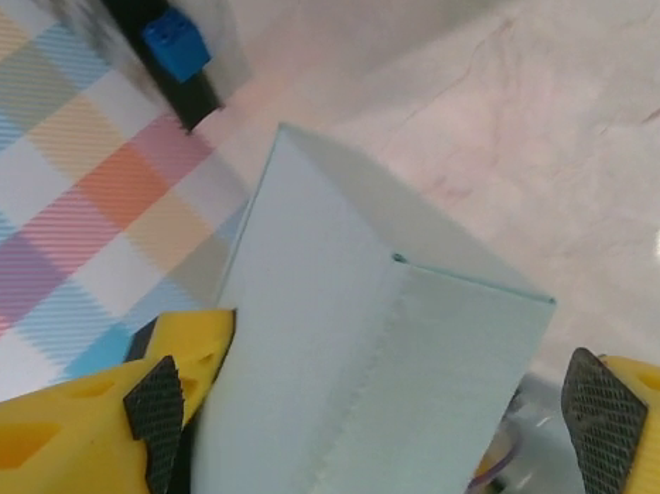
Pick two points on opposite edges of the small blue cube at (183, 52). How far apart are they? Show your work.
Actual size ≈ 5.1 cm
Opposite edges: (158, 18), (198, 73)
Apparent size = √((198 − 158)² + (73 − 18)²) = 68 px
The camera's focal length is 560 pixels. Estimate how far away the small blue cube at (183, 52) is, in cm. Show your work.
Depth = focal length × actual size / apparent size = 560 × 5.1 / 68 = 42.0 cm
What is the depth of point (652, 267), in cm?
22.4
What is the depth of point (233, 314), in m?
0.224
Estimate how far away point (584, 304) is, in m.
0.290
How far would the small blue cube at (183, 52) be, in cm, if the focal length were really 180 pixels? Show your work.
Depth = focal length × actual size / apparent size = 180 × 5.1 / 68 = 13.5 cm
